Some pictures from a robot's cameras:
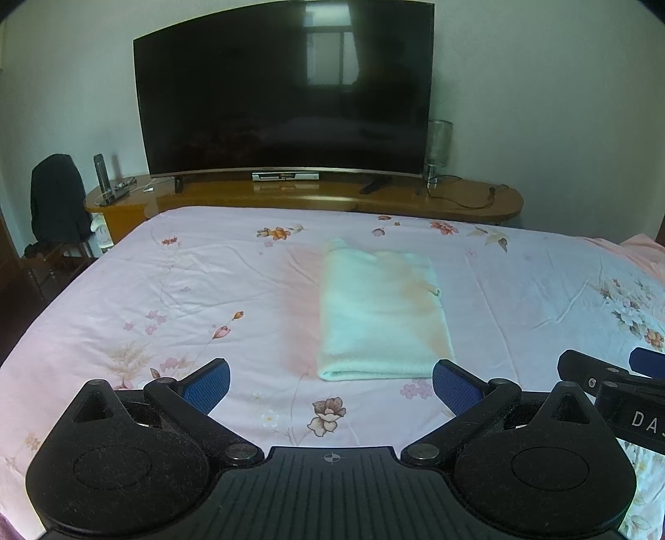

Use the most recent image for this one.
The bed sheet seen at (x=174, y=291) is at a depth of 50 centimeters.
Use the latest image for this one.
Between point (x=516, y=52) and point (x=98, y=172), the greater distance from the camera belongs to point (x=98, y=172).
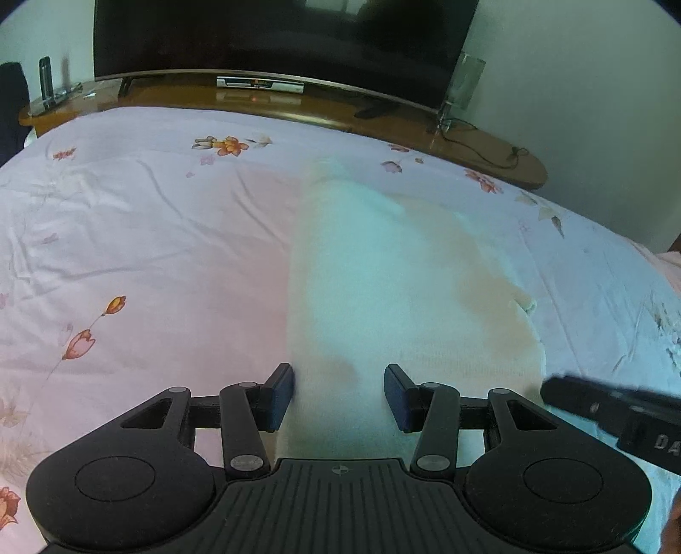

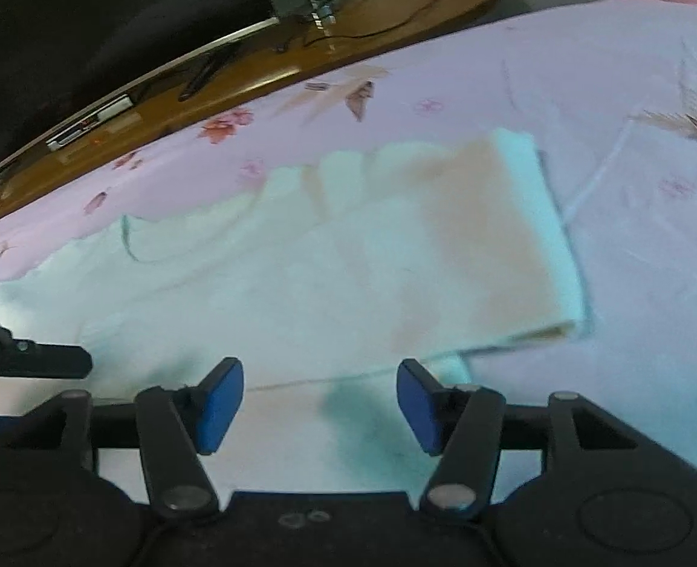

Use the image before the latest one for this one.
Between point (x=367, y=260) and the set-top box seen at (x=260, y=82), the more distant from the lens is the set-top box seen at (x=260, y=82).
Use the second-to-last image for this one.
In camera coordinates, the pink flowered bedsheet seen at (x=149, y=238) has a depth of 23 centimeters.
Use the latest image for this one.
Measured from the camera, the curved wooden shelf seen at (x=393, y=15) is 76 centimeters away.
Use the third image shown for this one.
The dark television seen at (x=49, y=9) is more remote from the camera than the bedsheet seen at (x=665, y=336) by 51 centimeters.
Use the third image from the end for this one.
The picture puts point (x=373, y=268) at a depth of 51 centimeters.
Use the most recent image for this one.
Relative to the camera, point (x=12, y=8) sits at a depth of 65 centimeters.
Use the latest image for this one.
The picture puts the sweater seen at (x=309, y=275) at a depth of 26 centimeters.
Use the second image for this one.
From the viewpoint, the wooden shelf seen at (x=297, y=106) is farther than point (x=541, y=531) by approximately 74 centimeters.
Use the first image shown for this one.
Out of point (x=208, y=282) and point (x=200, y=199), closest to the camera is point (x=208, y=282).
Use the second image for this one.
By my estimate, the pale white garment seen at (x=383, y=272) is 21 centimeters from the camera.
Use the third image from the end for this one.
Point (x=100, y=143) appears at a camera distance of 137 centimeters.
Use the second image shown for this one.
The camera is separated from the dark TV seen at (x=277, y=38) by 67 centimeters.
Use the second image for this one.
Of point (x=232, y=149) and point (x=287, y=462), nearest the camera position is point (x=287, y=462).
